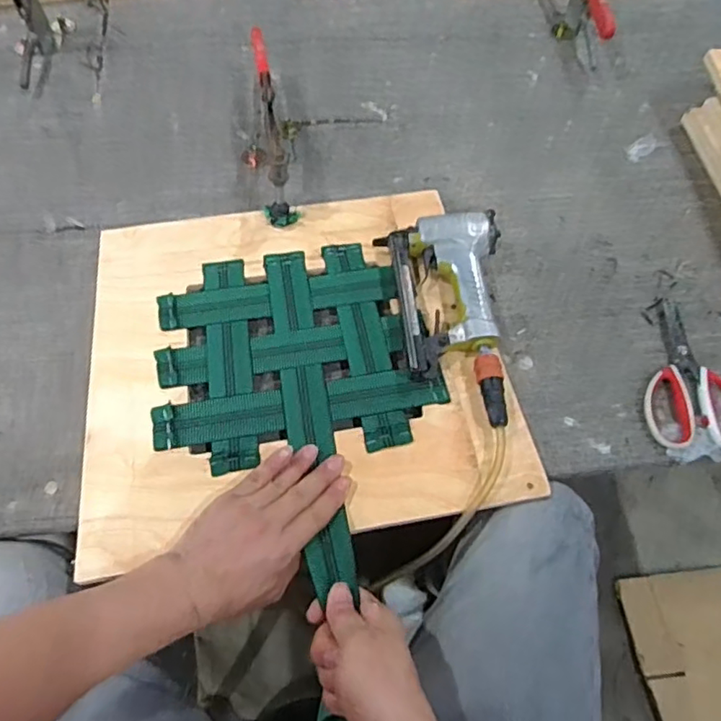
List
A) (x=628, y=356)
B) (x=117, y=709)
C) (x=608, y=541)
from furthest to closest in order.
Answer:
(x=608, y=541), (x=628, y=356), (x=117, y=709)

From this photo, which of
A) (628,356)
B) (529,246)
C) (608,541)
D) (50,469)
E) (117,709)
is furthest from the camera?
(608,541)

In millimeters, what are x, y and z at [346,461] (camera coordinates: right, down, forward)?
(-14, 98, 554)

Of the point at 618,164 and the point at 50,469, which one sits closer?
the point at 50,469

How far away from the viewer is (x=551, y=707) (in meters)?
0.45

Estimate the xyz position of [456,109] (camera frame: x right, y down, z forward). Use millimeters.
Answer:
(138, -360, 824)

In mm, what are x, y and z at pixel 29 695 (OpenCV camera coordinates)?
(-198, 200, 343)

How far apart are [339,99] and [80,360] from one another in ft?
1.71

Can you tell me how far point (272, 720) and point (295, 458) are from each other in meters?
0.54

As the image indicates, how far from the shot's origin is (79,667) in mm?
372

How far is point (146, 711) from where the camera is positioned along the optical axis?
1.571 ft

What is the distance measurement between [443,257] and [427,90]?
34.5 cm

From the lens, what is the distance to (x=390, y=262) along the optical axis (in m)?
0.68

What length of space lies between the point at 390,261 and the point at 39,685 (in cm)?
50.8

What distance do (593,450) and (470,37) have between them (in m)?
0.69

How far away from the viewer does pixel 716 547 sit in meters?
1.05

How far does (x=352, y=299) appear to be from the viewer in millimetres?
651

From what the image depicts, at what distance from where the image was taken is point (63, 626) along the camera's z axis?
0.37m

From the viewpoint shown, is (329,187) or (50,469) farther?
(329,187)

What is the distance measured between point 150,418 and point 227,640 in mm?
543

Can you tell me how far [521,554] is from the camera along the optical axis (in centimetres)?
51.7

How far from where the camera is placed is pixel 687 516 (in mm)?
1067
